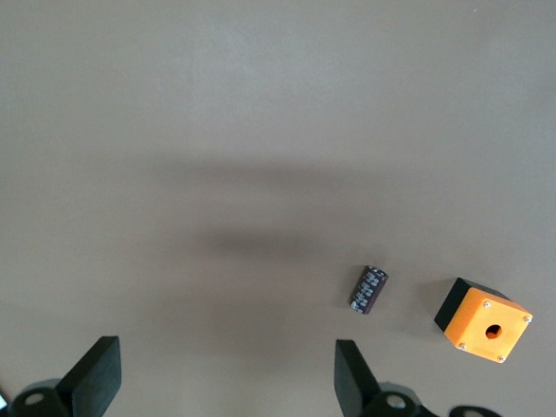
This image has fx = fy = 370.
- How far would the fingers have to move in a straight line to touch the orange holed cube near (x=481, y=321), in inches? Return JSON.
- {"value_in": 16.9}
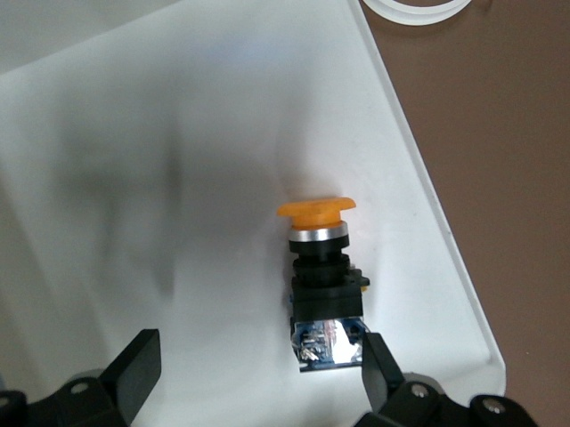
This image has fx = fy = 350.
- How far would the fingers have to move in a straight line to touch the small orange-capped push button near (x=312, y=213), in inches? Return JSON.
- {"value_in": 2.5}
